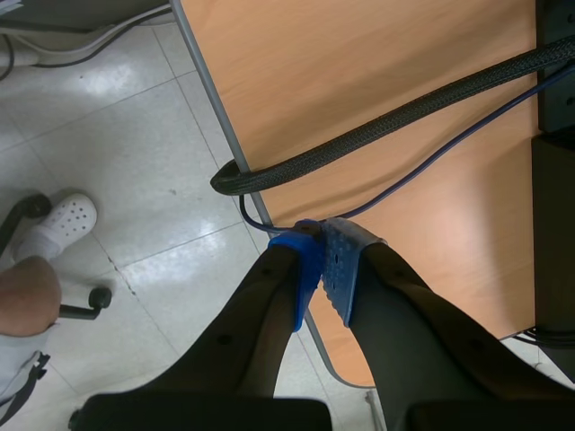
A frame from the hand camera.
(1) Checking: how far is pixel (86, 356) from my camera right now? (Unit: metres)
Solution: 1.234 metres
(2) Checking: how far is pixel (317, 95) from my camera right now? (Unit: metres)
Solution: 0.261 metres
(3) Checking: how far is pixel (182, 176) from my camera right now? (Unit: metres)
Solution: 0.986 metres
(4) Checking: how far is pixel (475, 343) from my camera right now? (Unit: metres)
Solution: 0.066 metres
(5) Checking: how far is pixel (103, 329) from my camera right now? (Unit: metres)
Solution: 1.188 metres
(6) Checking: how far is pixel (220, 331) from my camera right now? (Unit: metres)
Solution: 0.072 metres
